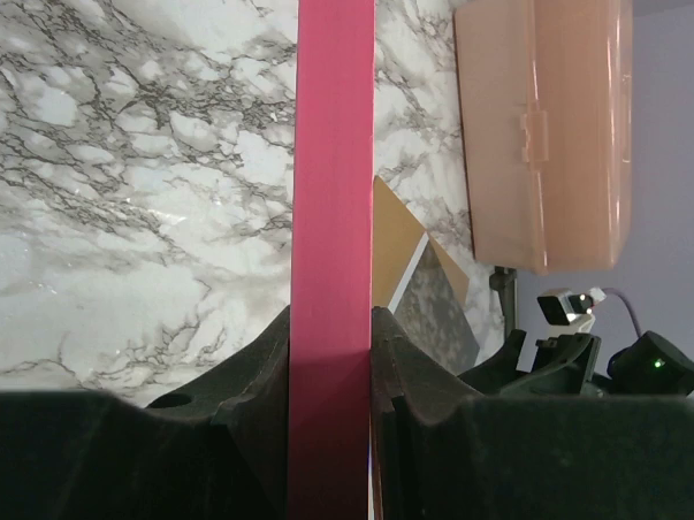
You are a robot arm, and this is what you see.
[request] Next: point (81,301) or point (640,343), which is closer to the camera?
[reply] Point (81,301) is nearer the lens.
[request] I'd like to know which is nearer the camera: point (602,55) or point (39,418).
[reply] Point (39,418) is closer to the camera.
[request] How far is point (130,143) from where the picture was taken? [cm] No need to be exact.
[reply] Estimated at 30 centimeters.
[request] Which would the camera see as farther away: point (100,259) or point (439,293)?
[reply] Point (439,293) is farther.
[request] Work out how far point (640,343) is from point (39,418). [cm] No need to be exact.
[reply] I'd say 59 centimeters.
